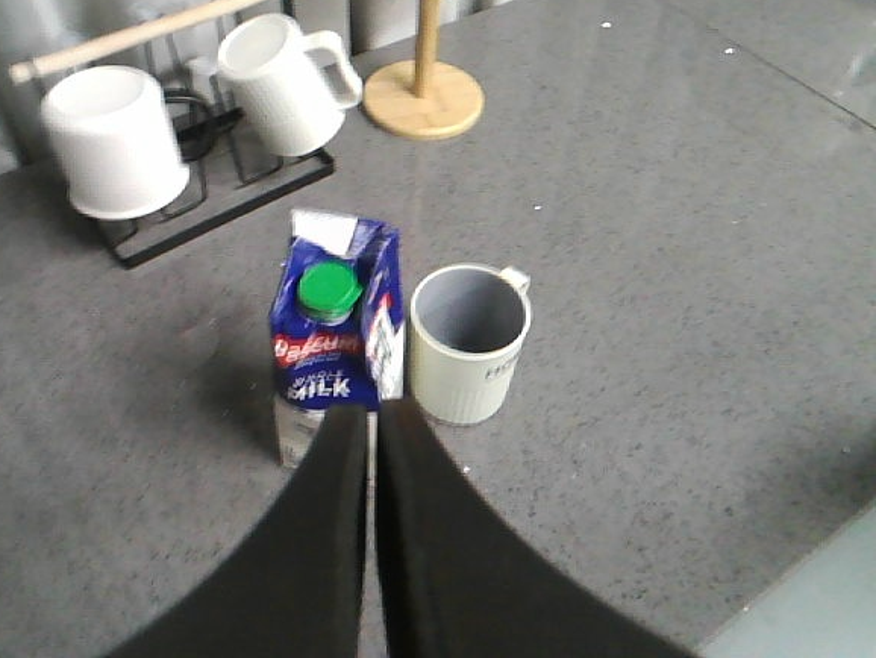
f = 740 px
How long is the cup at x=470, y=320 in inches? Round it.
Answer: 5 inches.
